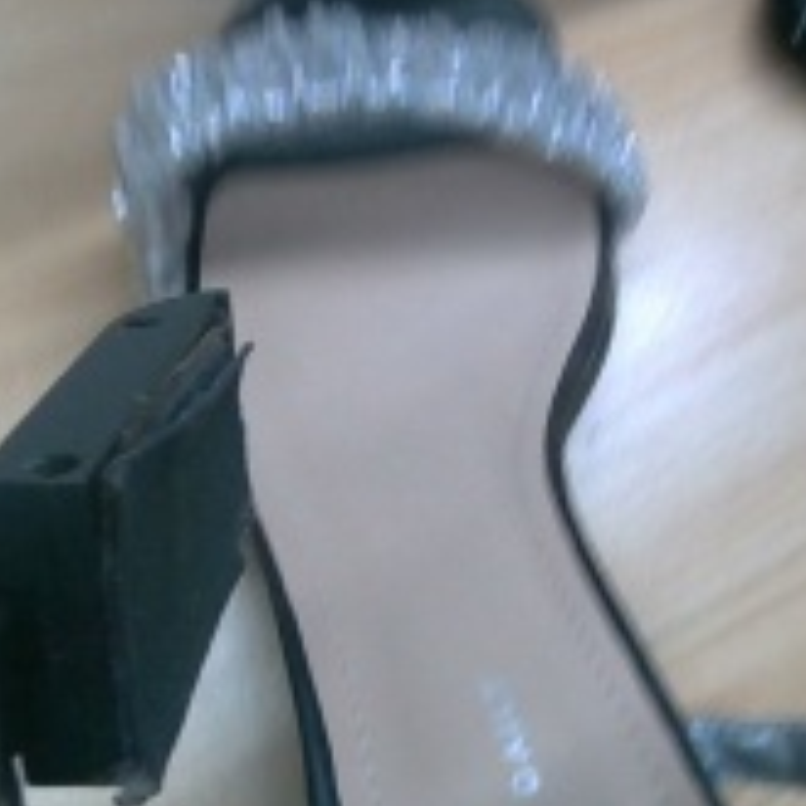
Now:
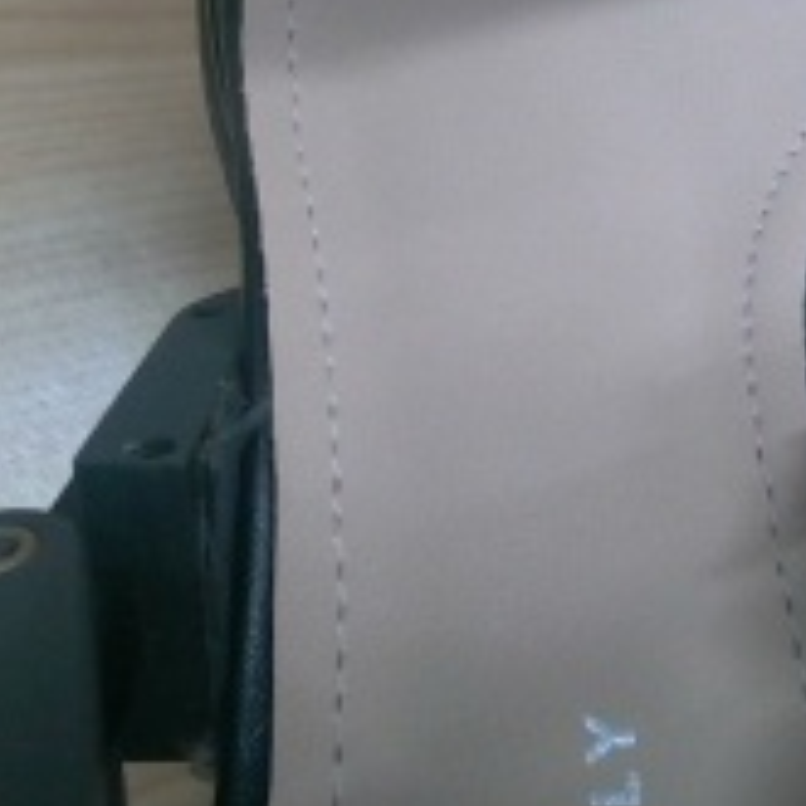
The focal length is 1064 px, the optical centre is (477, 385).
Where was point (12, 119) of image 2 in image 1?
out of view
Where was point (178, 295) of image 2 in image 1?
[108, 85]
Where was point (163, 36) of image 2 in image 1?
out of view
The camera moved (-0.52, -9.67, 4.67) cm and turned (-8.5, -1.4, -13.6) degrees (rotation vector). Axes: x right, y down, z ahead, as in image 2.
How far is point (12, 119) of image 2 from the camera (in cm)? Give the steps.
Match in image 1: out of view, so can't triangulate
Depth ~ 16.4 cm
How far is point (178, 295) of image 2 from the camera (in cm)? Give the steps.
Match in image 1: (108, 85)
Lens distortion: small
Corrected for the turn = (108, 85) rotated by (8.5, 1.4, 13.6) degrees = (219, -172)
Disparity in y = -172 - 295 = -467 px
Pixels from centre = -172 - 385 = -557 px
Depth = (focal length * move down - pixels from centre * move ahead) / disparity = (1064 * (-9.67) - (-557) * 4.67) / (-467) = (-10288.88 - (-2601.19)) / (-467) = -7687.69 / (-467) = 16.5 cm
